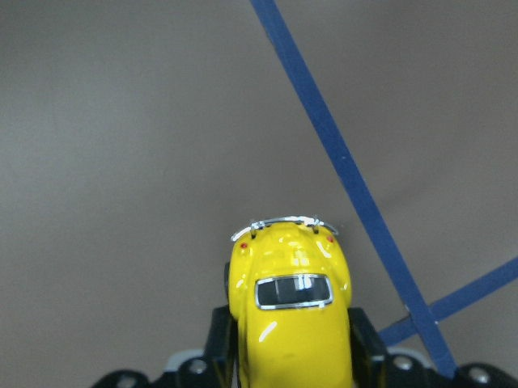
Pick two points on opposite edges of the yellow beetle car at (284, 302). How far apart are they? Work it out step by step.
Physical span ~ 4.5 cm
Endpoints: (229, 303), (350, 301)
Span in the image = sqrt((350 - 229)**2 + (303 - 301)**2) = 121 px
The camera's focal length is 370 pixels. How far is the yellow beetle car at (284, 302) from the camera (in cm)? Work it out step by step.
Depth = focal length * physical span / span in the image = 370 * 4.5 / 121 = 13.8 cm
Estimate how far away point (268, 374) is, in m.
0.124
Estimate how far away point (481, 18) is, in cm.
18.2
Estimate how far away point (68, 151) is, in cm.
17.4
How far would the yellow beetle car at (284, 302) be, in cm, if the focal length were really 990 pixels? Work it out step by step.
Depth = focal length * physical span / span in the image = 990 * 4.5 / 121 = 36.8 cm
